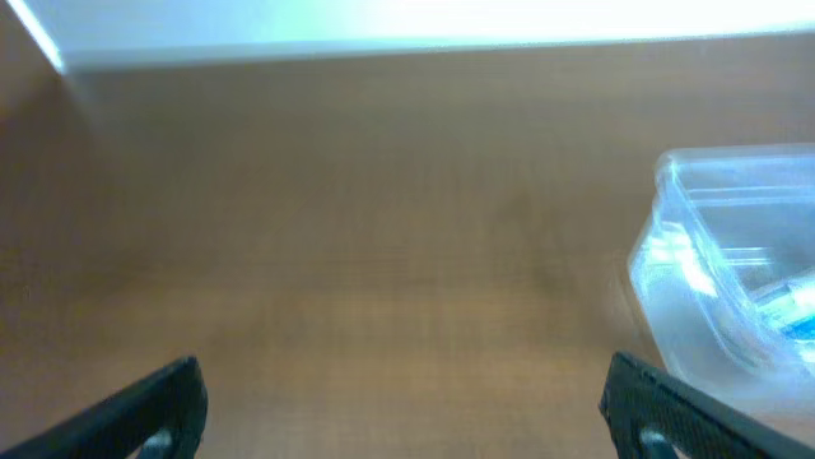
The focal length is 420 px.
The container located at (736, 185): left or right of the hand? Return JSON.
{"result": "right"}
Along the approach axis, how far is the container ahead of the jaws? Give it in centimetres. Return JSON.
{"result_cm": 19.0}
